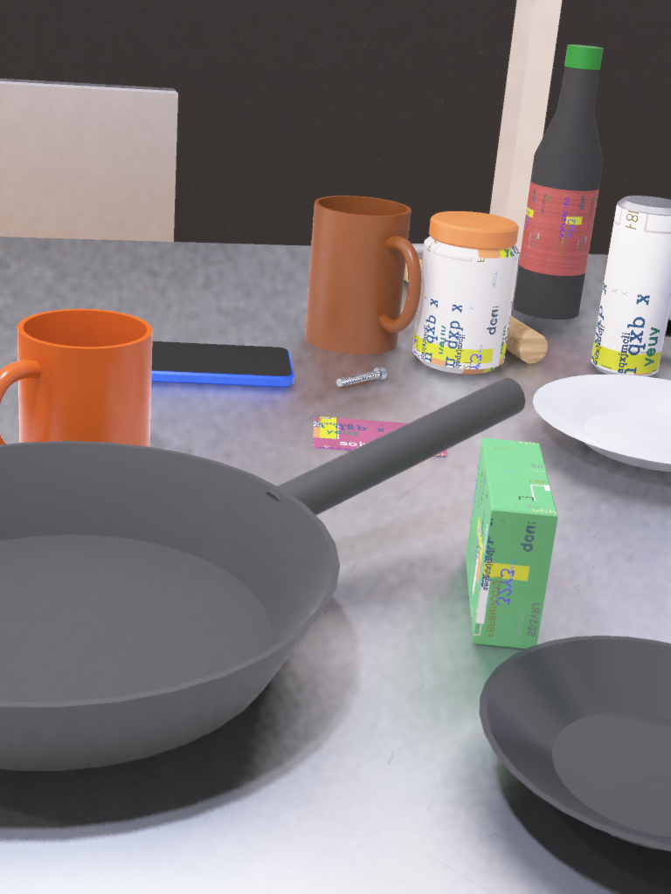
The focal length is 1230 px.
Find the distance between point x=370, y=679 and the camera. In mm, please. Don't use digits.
Five hundred thirty-eight millimetres
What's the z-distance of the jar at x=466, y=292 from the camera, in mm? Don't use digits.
Nine hundred seven millimetres
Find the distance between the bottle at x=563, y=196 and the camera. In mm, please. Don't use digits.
One thousand fifty-nine millimetres
